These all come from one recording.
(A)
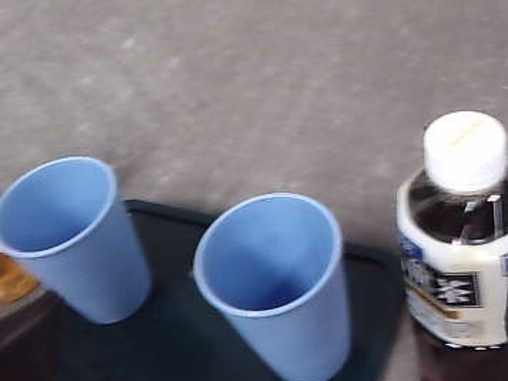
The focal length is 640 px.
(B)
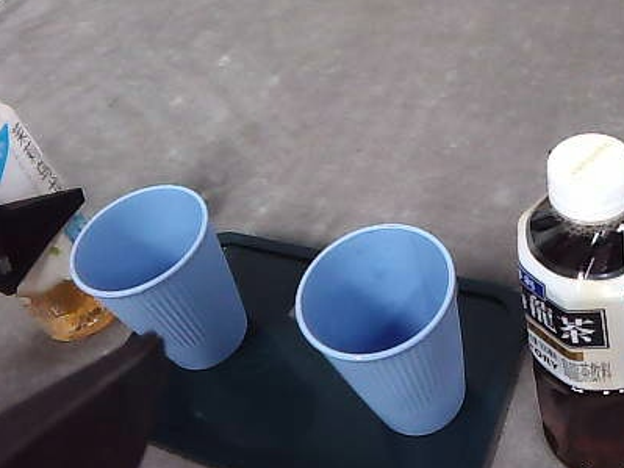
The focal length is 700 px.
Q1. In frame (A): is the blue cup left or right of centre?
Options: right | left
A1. left

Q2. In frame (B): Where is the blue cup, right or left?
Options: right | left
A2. left

